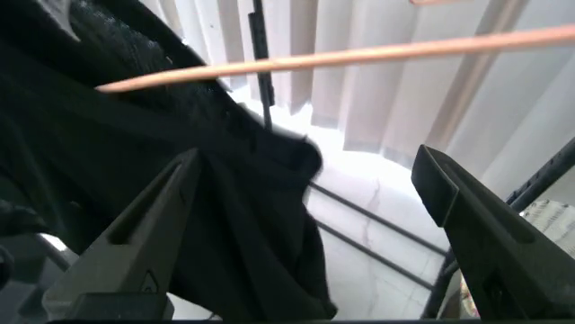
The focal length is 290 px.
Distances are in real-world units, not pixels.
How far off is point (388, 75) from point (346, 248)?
0.646m

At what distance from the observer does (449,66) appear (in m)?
0.831

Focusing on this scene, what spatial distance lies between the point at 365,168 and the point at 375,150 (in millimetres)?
93

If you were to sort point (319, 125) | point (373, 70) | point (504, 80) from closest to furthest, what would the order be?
point (504, 80), point (373, 70), point (319, 125)

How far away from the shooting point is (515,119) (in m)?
0.802

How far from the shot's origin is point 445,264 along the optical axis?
1.028m

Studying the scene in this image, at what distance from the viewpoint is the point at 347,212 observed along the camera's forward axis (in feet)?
3.854

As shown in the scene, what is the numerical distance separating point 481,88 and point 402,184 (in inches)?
19.69

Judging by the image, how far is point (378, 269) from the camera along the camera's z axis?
1.042 meters

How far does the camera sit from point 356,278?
1.027m

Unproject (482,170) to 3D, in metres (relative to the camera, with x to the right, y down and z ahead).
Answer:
(0.676, 0.030, 0.961)

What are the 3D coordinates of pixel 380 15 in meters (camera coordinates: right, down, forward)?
(0.293, -0.438, 0.861)

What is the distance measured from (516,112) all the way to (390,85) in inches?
14.55

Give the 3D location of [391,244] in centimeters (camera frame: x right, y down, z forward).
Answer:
(41.1, 31.4, 109.1)

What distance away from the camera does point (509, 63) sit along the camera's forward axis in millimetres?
730

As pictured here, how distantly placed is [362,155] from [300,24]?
1.983 ft

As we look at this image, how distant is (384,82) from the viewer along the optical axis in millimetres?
998

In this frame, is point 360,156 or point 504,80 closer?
point 504,80

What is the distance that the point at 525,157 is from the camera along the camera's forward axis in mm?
843

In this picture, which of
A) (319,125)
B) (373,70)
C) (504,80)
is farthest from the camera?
(319,125)

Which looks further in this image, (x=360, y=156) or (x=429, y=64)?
(x=360, y=156)

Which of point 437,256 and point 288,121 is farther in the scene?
point 288,121

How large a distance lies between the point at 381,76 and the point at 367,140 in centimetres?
30.4
